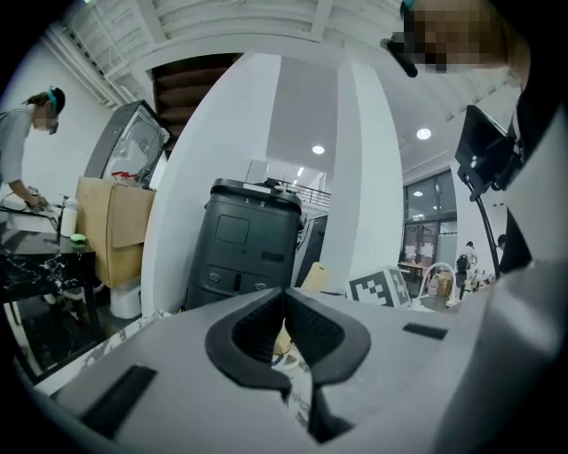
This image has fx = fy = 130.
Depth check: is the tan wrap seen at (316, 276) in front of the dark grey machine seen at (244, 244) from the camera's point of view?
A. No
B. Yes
B. Yes
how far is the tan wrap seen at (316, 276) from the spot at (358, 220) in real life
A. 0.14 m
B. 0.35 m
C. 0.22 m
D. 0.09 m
C. 0.22 m
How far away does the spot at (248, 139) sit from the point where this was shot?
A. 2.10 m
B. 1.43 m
B. 1.43 m
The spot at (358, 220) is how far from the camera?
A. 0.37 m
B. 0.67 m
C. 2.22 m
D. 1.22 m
A. 0.37 m
